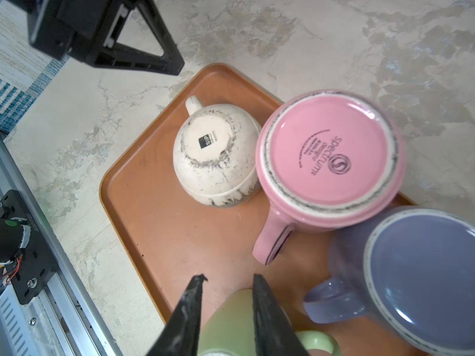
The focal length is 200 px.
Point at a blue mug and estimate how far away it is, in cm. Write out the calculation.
Location: (419, 271)
Opposite edges: (404, 338), (438, 211)
Size in the image = √((438 - 404)² + (338 - 211)²) = 131 px
Physical size ≈ 7.2 cm
Distance from the camera = focal length · physical size / size in the image = 200 · 7.2 / 131 = 11.0 cm
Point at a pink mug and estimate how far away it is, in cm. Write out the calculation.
Location: (330, 153)
Opposite edges: (285, 103), (341, 227)
Size in the image = √((341 - 285)² + (227 - 103)²) = 136 px
Physical size ≈ 7.9 cm
Distance from the camera = focal length · physical size / size in the image = 200 · 7.9 / 136 = 11.6 cm
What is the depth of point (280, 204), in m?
0.12
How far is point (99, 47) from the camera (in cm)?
13.4
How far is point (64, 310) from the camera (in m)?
0.28
